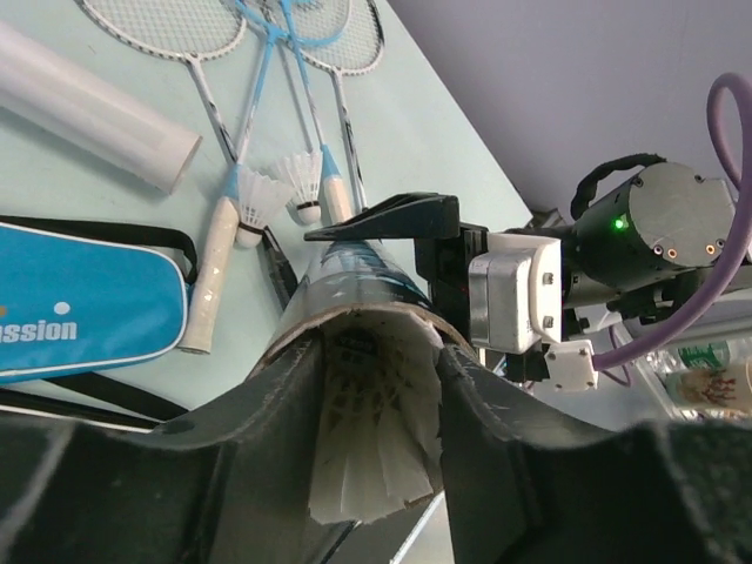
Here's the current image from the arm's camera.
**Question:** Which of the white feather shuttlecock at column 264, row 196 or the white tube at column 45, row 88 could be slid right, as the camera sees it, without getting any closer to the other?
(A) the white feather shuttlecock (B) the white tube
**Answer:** (A) the white feather shuttlecock

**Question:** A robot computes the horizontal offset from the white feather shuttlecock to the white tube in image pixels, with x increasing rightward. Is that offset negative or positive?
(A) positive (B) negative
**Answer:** (B) negative

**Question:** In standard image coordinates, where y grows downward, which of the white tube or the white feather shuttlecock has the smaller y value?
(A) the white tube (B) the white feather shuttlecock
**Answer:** (A) the white tube

